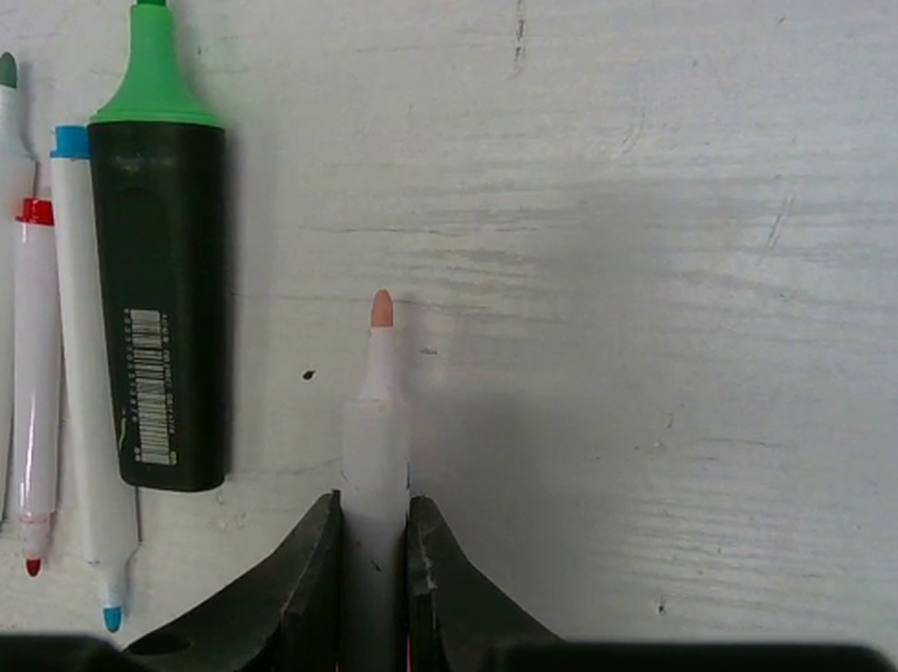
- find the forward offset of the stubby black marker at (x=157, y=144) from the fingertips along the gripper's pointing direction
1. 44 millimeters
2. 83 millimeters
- 1
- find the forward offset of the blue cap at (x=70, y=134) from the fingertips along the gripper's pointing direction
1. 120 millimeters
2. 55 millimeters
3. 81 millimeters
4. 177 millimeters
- 2
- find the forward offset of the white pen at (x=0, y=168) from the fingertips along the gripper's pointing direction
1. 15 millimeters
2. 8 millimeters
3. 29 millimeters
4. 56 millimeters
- 4
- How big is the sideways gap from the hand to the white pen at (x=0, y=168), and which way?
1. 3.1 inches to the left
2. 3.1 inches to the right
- 1
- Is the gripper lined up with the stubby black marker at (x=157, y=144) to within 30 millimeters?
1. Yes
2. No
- 2
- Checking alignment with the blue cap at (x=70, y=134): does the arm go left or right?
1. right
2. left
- 2
